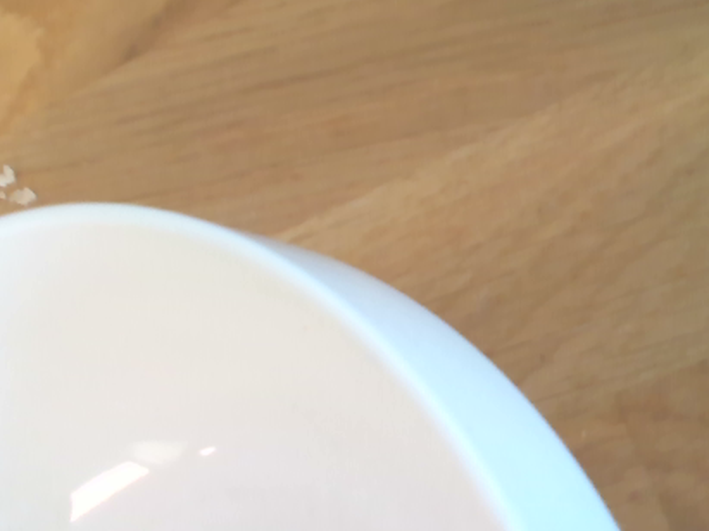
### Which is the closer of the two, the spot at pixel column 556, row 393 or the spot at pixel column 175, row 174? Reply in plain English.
Between the spot at pixel column 175, row 174 and the spot at pixel column 556, row 393, the nearer to the camera turns out to be the spot at pixel column 556, row 393.

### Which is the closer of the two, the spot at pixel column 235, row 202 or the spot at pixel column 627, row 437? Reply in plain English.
Between the spot at pixel column 627, row 437 and the spot at pixel column 235, row 202, the nearer to the camera turns out to be the spot at pixel column 627, row 437.

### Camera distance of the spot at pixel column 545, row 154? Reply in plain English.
The camera's distance to the spot at pixel column 545, row 154 comes out to 18.3 cm.

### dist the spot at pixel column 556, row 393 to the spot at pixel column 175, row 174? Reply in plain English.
The spot at pixel column 556, row 393 and the spot at pixel column 175, row 174 sit about 8.7 cm from each other.

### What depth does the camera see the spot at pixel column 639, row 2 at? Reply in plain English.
The z-distance from the camera to the spot at pixel column 639, row 2 is 18.1 cm.

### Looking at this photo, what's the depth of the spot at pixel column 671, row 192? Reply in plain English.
Looking through the camera, the spot at pixel column 671, row 192 is about 17.5 cm away.

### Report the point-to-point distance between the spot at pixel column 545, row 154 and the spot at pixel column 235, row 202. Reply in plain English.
The distance of the spot at pixel column 545, row 154 from the spot at pixel column 235, row 202 is about 6.1 cm.

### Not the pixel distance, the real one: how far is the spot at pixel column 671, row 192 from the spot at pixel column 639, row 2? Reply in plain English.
Measured in 3D, the distance from the spot at pixel column 671, row 192 to the spot at pixel column 639, row 2 is 3.4 cm.

